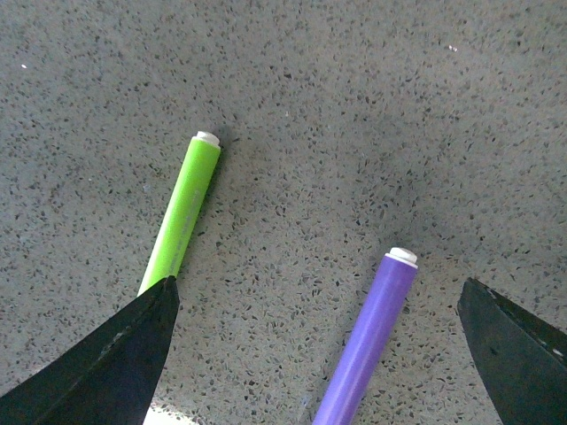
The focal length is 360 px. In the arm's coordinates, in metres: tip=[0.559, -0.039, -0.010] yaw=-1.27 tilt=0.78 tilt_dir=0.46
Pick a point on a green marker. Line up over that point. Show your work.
Green marker: at (204, 150)
Spot straight below the gripper: (322, 298)
Offset right in the image: about -0.055 m
Offset up in the image: about 0.068 m
Image right, in the arm's axes = (cos(yaw), sin(yaw)) = (cos(-1.27), sin(-1.27)) = (0.296, -0.955)
Image up, in the arm's axes = (-sin(yaw), cos(yaw)) = (0.955, 0.296)
Move = offset right * image right + offset up * image up = -0.055 * (0.296, -0.955) + 0.068 * (0.955, 0.296) = (0.049, 0.073) m
Target = tip + move = (0.559, -0.039) + (0.049, 0.073) = (0.608, 0.034) m
Length of the move = sqrt(0.049^2 + 0.073^2) = 0.088 m
Lined up already (within 0.02 m)? 0.088 >= 0.02, so no
